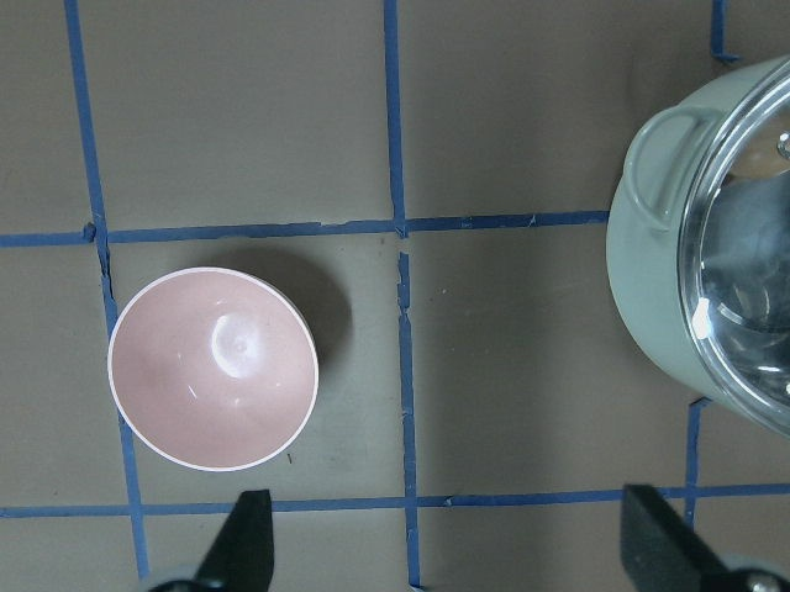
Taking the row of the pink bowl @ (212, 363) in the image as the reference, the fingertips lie below it.
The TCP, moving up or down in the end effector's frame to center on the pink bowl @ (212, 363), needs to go 2.9 centimetres down.
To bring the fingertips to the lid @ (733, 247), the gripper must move 22.4 centimetres right, 6.5 centimetres up and 25.7 centimetres forward.
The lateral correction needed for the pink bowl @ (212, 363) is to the left.
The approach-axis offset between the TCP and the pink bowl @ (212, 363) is 29.8 centimetres.
